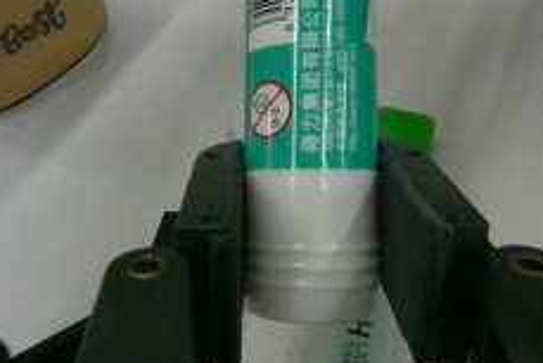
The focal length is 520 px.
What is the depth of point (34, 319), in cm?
16.4
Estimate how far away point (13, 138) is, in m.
0.204
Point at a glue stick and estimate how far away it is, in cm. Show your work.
Location: (309, 74)
Opposite edges: (247, 92), (375, 92)
Size in the image = 375 - 247 = 128 px
Actual size ≈ 2.0 cm
Depth = focal length × actual size / size in the image = 520 × 2.0 / 128 = 8.1 cm
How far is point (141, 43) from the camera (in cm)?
22.7
